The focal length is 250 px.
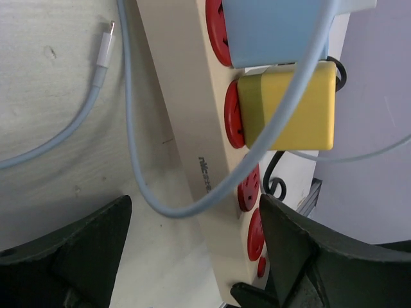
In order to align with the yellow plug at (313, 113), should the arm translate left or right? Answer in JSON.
{"value": "right"}
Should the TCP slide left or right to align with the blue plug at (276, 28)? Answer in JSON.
{"value": "right"}
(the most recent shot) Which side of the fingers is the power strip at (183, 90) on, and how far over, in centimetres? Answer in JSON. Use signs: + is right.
{"right_cm": -0.4}
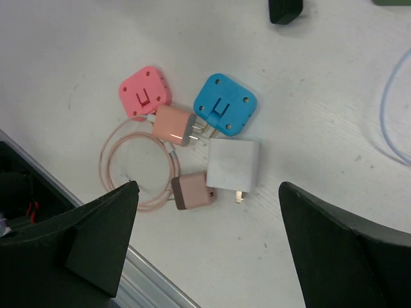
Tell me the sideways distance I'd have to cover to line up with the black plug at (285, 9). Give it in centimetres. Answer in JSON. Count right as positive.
{"right_cm": 7.3}
